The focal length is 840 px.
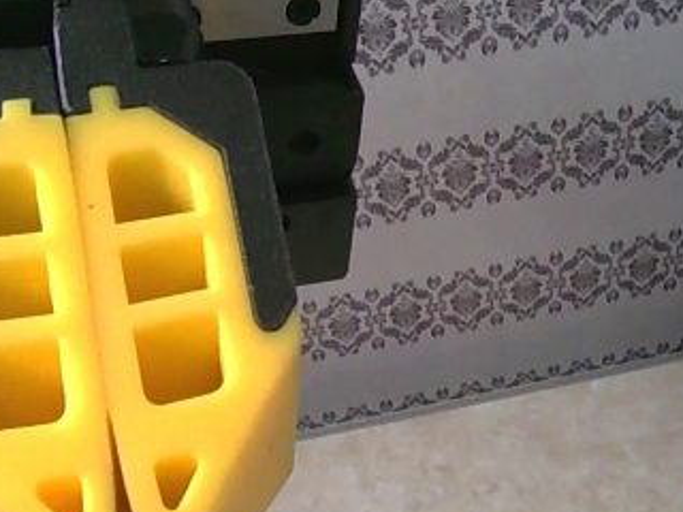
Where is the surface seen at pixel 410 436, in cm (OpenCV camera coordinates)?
(6.3, 16.5, 75.6)

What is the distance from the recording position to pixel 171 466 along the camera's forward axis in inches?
3.80

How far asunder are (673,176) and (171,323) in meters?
0.762

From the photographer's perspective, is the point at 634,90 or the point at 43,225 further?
the point at 634,90

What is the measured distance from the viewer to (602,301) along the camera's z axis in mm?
843

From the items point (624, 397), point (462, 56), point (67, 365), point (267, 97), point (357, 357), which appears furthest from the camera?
point (357, 357)

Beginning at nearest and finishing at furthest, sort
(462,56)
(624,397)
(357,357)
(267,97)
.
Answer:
(267,97) → (462,56) → (624,397) → (357,357)

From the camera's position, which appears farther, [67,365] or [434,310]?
[434,310]

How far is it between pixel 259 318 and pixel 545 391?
0.723 meters

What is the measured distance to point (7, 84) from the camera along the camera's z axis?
114 millimetres

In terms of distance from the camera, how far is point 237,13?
0.469ft

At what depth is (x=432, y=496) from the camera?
2.260ft

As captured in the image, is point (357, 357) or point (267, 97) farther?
point (357, 357)

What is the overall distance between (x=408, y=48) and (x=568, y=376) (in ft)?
1.264

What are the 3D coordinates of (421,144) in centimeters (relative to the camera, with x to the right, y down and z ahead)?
(6.7, -9.3, 72.9)

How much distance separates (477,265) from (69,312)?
71.5 centimetres

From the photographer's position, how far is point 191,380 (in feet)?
0.359

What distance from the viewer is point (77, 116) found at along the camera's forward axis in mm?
111

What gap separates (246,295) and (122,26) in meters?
0.043

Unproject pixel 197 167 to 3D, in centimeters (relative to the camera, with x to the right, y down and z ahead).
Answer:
(-1.9, -1.1, 11.1)

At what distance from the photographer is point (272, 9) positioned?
5.69 inches

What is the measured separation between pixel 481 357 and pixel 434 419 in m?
0.106

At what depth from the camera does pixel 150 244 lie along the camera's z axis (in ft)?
0.349
